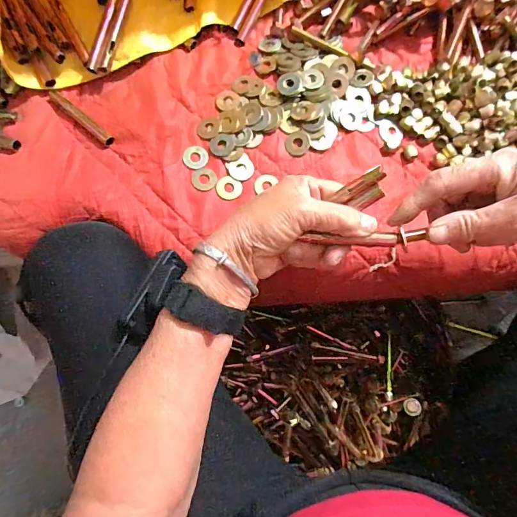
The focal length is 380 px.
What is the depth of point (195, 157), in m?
0.379
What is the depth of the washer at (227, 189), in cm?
37.9
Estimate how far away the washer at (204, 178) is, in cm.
37.9
